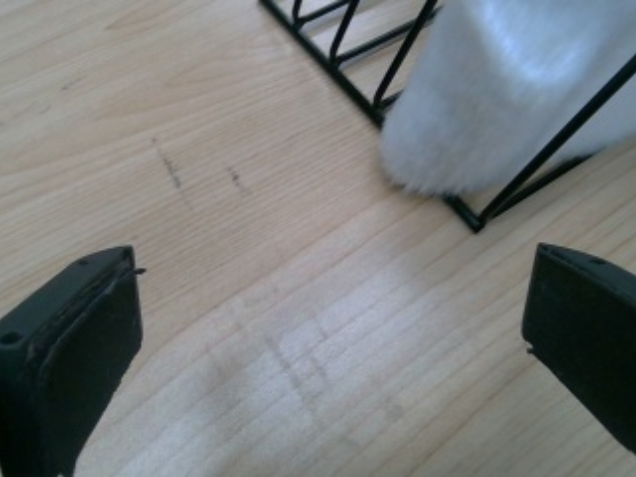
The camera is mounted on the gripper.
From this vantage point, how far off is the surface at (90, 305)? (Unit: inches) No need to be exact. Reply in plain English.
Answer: The distance from the camera to the surface at (90, 305) is 3in.
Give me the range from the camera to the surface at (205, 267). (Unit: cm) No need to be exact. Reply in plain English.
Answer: The range from the camera to the surface at (205, 267) is 16cm.
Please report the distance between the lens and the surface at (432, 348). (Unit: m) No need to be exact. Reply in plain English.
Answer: The z-distance from the camera to the surface at (432, 348) is 0.14m.
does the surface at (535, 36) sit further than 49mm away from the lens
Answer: Yep.
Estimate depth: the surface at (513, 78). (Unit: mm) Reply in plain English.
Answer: The surface at (513, 78) sits 108mm from the camera.
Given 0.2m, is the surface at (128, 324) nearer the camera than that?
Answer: Yep.
